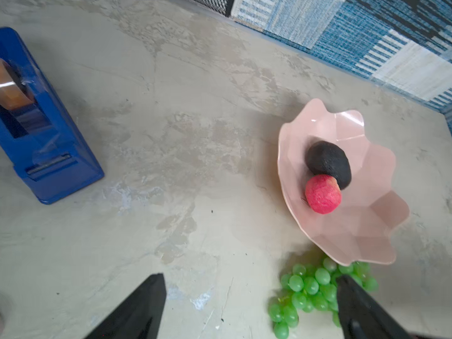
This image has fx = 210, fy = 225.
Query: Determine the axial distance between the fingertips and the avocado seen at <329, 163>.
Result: 23.7 centimeters
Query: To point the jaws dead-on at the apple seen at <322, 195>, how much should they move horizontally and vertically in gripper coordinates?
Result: right by 10.8 centimeters, down by 8.4 centimeters
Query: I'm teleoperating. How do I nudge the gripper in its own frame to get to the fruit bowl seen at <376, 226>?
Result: right by 21.5 centimeters, down by 15.2 centimeters, forward by 20.8 centimeters
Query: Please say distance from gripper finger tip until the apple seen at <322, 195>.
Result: 23.9 centimeters
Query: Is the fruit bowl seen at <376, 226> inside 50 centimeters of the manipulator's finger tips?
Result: yes
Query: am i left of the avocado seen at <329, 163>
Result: yes
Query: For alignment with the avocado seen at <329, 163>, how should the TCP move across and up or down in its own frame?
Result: right by 12.8 centimeters, down by 5.5 centimeters
